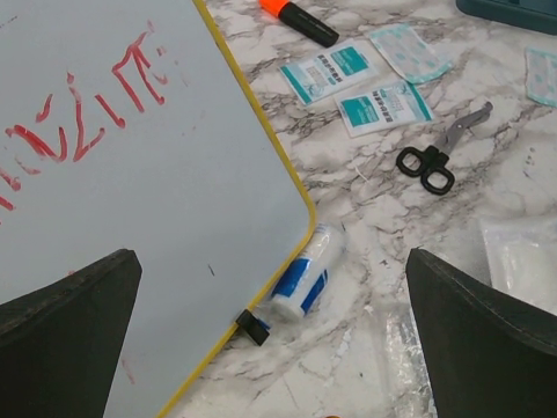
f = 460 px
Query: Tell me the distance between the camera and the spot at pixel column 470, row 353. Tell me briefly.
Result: I'd say 96mm.
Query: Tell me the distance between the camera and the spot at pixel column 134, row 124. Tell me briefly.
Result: I'd say 270mm.
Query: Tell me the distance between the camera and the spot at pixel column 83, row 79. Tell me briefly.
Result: I'd say 247mm.
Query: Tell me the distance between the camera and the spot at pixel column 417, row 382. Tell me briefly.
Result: I'd say 370mm.
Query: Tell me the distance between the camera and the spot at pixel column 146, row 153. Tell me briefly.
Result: I'd say 279mm.
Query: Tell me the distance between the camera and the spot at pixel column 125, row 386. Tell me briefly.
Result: I'd say 300mm.
